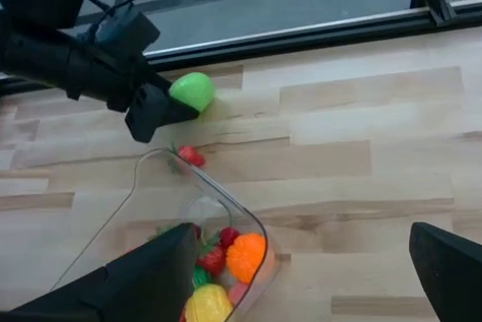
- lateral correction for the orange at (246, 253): left
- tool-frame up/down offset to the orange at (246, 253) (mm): 137 down
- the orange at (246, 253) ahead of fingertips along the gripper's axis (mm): 202
